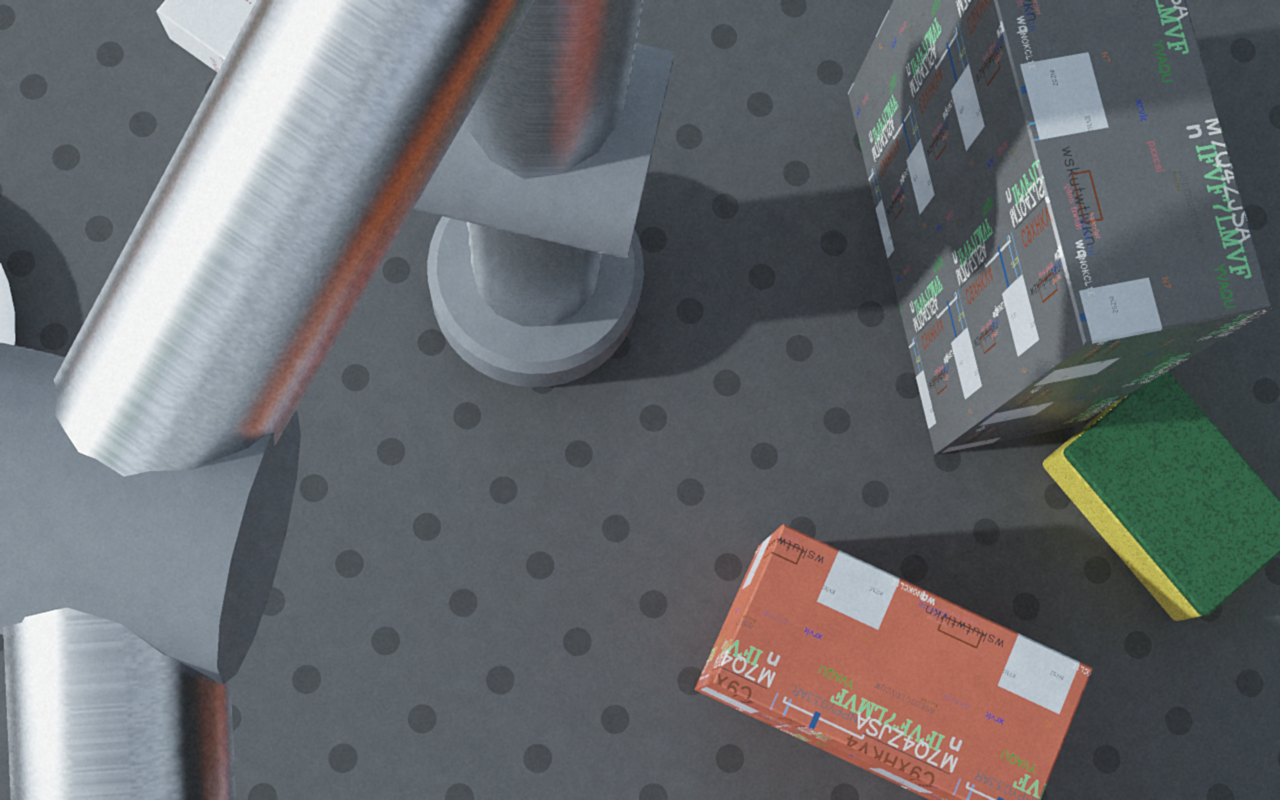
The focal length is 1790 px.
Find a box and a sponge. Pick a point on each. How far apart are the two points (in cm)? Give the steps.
Box: at (1050, 205), depth ≈ 56.4 cm
Sponge: at (1171, 497), depth ≈ 72.5 cm
Offset in the image plane ≈ 13.2 cm
Depth offset = 72.5 - 56.4 = 16.1 cm
Total distance = sqrt(offset in the image plane^2 + depth offset^2) = sqrt(13.2^2 + 16.1^2) = 20.8 cm
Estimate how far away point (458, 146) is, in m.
0.54
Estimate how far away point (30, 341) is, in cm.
74.3
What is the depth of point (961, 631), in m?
0.67
